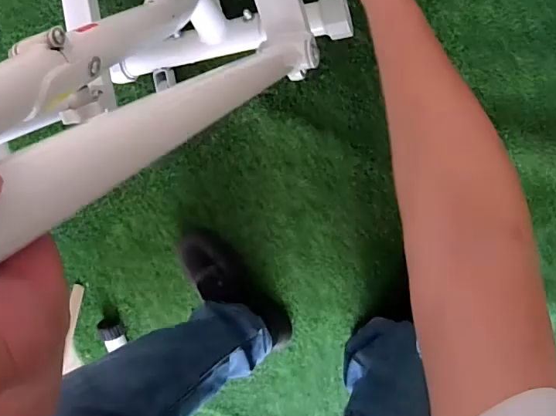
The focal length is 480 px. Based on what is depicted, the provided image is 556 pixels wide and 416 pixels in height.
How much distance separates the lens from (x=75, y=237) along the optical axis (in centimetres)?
105.4

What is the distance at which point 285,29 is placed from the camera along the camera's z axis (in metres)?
0.496

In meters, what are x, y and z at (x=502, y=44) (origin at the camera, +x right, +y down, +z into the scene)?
(0.353, -0.231, 0.639)

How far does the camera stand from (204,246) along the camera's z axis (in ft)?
2.829

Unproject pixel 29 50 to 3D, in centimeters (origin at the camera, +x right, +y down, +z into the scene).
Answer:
(-19.9, -12.7, 33.3)

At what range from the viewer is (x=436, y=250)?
306mm

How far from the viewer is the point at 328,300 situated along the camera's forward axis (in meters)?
0.867

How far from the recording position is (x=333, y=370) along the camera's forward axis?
93.3cm

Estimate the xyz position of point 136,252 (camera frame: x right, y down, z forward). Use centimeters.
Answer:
(-29.6, 9.8, 97.4)

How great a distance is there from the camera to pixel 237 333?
0.742 metres

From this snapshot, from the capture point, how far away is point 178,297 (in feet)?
3.183

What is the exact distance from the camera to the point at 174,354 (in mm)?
632
